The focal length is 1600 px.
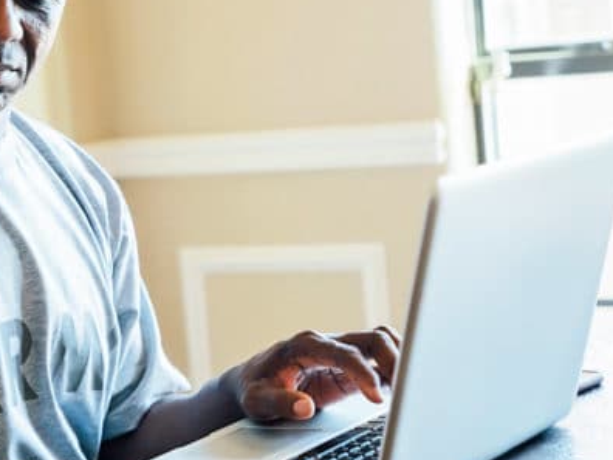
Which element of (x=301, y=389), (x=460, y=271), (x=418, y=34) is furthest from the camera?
(x=418, y=34)

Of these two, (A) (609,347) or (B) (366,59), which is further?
(B) (366,59)

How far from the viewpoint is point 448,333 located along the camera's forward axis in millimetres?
1114

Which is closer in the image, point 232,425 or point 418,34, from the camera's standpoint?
point 232,425

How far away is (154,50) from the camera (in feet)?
10.3

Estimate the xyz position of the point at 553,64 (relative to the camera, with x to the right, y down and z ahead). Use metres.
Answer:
(0.45, -0.30, 2.99)

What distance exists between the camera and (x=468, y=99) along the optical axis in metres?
3.03

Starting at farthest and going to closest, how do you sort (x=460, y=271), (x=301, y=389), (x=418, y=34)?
(x=418, y=34) > (x=301, y=389) > (x=460, y=271)

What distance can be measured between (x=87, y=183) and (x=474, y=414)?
602 millimetres

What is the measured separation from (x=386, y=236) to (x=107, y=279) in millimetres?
1392

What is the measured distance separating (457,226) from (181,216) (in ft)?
6.89

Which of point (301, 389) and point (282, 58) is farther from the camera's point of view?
point (282, 58)

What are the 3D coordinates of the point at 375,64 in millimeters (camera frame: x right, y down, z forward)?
(126, -303, 2952)

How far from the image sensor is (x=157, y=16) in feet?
10.2

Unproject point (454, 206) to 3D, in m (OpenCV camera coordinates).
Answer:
(0.10, -0.02, 1.05)

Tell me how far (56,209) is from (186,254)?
5.13ft

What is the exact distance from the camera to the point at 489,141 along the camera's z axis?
10.0ft

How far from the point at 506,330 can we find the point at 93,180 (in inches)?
23.6

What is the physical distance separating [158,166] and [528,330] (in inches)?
75.6

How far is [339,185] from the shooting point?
3002mm

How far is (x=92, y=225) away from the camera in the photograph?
1648mm

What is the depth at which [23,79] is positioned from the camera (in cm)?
146

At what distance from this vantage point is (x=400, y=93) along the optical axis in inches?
116
